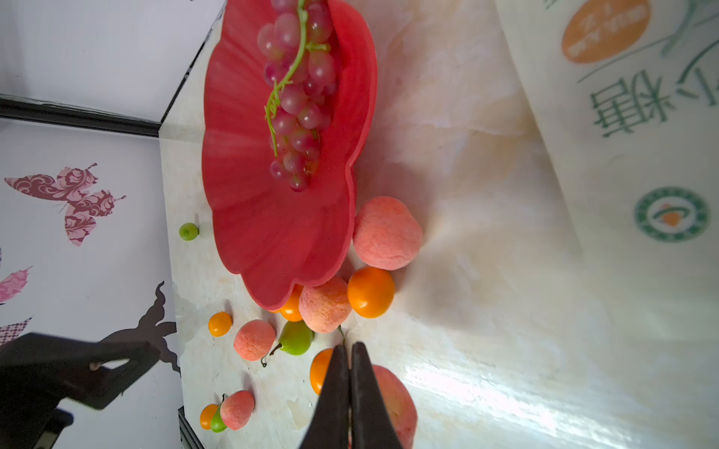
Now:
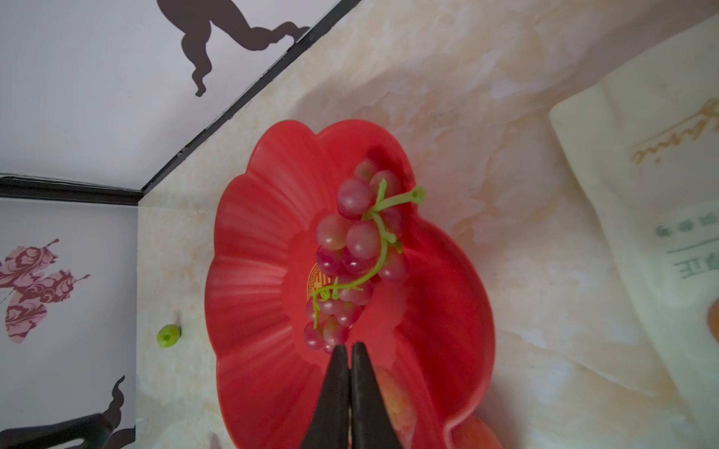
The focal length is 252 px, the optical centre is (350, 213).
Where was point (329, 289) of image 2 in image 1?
[272, 96]
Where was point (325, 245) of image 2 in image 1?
[267, 53]
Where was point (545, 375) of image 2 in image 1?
[449, 151]
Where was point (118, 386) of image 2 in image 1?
[159, 288]
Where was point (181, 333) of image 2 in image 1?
[198, 232]
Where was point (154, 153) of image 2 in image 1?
[164, 76]
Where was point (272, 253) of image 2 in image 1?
[255, 129]
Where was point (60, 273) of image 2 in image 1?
[101, 192]
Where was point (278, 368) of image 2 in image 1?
[262, 221]
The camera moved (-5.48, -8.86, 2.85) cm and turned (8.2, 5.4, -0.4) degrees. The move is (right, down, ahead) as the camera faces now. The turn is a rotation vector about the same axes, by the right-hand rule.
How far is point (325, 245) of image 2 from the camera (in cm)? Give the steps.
Same point in image 1: (267, 53)
Lens distortion: small, but non-square pixels can throw off triangulation
Depth by eye ≈ 13.8 cm
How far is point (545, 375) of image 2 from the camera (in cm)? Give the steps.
Same point in image 1: (449, 151)
Lens distortion: small, but non-square pixels can throw off triangulation
Depth by eye ≈ 12.7 cm
